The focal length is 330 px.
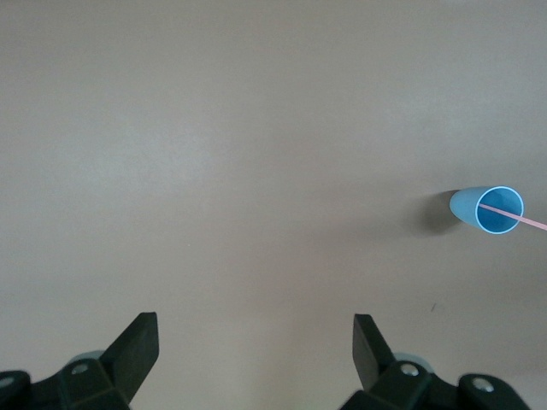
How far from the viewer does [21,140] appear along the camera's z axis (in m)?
0.60

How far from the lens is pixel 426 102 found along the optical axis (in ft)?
1.98

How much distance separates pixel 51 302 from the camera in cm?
64.1

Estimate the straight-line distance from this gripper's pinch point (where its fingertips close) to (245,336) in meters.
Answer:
0.53

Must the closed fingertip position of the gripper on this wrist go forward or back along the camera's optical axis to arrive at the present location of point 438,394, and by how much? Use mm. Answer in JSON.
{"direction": "back", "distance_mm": 64}

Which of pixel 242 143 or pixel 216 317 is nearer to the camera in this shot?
pixel 242 143

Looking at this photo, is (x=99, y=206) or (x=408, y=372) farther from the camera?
(x=99, y=206)

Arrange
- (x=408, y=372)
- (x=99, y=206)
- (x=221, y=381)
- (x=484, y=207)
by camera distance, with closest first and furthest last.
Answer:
(x=408, y=372)
(x=484, y=207)
(x=99, y=206)
(x=221, y=381)

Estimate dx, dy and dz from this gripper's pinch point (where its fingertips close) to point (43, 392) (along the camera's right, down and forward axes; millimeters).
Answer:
(-63, -5, -61)

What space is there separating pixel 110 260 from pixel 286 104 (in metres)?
0.45

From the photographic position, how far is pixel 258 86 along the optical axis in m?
0.60

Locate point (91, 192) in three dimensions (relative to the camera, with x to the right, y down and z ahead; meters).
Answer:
(-0.347, -0.030, 0.617)

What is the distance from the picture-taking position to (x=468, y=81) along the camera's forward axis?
601 mm

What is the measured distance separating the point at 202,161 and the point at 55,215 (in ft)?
0.98

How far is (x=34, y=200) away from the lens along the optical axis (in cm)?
61.7

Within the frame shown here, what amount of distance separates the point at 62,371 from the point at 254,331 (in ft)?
1.91

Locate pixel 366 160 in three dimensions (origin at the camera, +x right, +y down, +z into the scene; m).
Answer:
(0.168, -0.090, 0.616)

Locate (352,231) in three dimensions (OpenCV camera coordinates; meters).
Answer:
(0.146, 0.044, 0.632)

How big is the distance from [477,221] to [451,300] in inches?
7.73

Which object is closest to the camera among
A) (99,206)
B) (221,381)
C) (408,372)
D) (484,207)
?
(408,372)

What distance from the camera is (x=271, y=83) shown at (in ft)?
1.96

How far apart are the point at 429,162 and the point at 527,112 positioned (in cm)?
20.2

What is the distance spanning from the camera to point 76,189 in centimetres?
61.6

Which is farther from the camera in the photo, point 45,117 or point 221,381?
point 221,381

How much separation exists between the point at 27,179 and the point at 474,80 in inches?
33.32

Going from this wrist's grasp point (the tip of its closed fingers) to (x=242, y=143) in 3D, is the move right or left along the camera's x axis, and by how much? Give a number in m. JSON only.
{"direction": "left", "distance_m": 0.052}

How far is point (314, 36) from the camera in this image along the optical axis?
58.9 centimetres
